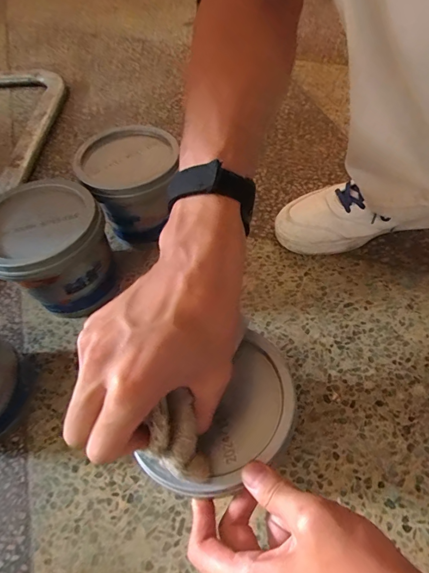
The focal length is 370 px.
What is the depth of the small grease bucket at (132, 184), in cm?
48.5
